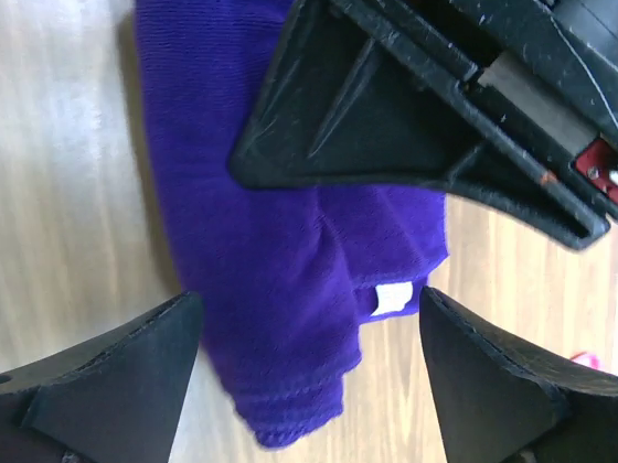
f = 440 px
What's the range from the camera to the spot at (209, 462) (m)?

0.204 m or so.

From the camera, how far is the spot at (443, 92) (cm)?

That's 10.9 cm.

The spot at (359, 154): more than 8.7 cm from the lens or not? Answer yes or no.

yes

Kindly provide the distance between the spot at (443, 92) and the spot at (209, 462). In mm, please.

They're about 191 mm apart.

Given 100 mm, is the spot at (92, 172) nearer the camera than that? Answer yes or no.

no

